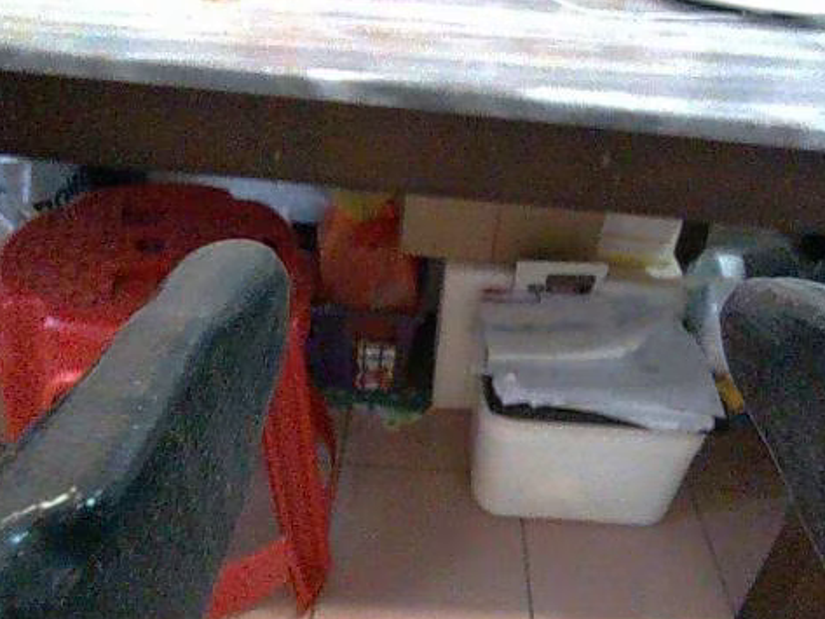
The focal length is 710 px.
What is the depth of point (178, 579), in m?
0.068
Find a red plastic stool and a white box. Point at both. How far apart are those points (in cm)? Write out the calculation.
Red plastic stool: at (86, 264), depth ≈ 65.3 cm
White box: at (536, 469), depth ≈ 91.5 cm
Offset across the image ≈ 51.8 cm
Depth offset = 91.5 − 65.3 = 26.2 cm
Straight-line distance = √(offset across the image² + depth offset²) = √(51.8² + 26.2²) = 58.0 cm
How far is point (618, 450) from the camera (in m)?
0.895
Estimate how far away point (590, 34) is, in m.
0.604
